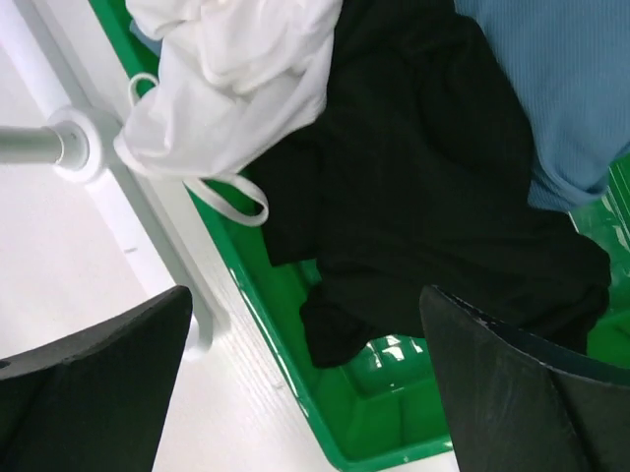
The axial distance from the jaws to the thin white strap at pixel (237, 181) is 3.9 in.
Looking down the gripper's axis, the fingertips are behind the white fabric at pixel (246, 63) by 4.6 in.
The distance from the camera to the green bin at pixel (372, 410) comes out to 11.1 in.
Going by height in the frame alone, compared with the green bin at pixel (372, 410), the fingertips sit higher.
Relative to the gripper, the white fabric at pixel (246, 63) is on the left.
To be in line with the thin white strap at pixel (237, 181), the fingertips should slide 1.7 in left.
